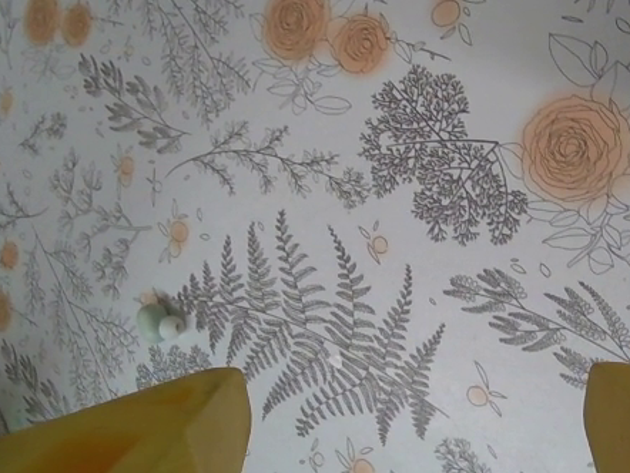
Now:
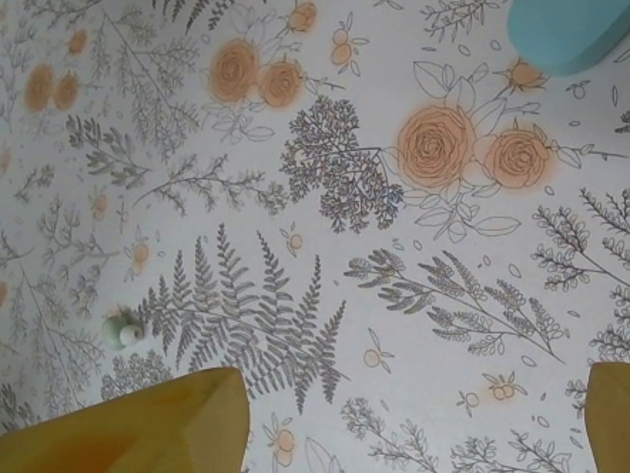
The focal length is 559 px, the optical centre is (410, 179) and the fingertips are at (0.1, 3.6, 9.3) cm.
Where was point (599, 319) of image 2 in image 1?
out of view
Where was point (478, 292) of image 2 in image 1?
[625, 339]
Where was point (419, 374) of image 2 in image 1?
[540, 423]
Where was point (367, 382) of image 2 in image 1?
[470, 422]
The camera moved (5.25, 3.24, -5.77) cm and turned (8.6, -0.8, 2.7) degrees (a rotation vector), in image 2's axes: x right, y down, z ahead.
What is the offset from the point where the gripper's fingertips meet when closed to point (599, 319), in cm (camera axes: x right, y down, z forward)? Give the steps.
Same point in image 1: out of view, so can't triangulate
Depth by eye ≈ 21.7 cm
Right of the camera = (x - centre x) × depth / focal length = (599 - 410) × 21.7 / 559 = 7.3 cm
Down from the camera = (y - centre y) × depth / focal length = (319 - 179) × 21.7 / 559 = 5.4 cm
From the fingertips = (right, down, depth) - fingertips = (7.3, 5.4, 21.7) - (0.1, 3.6, 9.3) = (7.2, 1.8, 12.4) cm
Between the fingers? no
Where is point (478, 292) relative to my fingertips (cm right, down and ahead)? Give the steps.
Same point in image 1: (625, 339)
Lens distortion: small
Without the rotation = (625, 339) rotated by (-8.6, 0.8, -2.7) degrees = (656, 424)
Shift in x = 656 - 478 = 178 px
Pixels from centre = 656 - 410 = 246 px
Depth = (focal length × move right - pixels from centre × move ahead) / shift = (559 × 5.25 - 246 × (-5.77)) / 178 = (2934.75 - (-1419.42)) / 178 = 4354.17 / 178 = 24.5 cm
Right of the camera = (x - centre x) × depth / focal length = (478 - 410) × 24.5 / 559 = 3.0 cm
Down from the camera = (y - centre y) × depth / focal length = (292 - 179) × 24.5 / 559 = 5.0 cm
From the fingertips = (right, down, depth) - fingertips = (3.0, 5.0, 24.5) - (0.1, 3.6, 9.3) = (2.9, 1.4, 15.2) cm
Between the fingers? no
